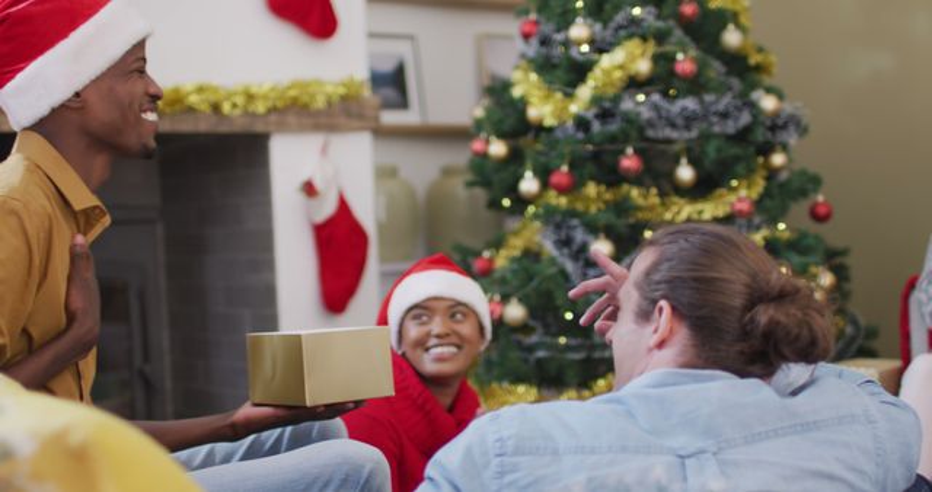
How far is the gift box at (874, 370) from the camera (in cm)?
331.5
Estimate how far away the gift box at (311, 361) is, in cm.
167.5
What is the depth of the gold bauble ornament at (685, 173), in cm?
373.4
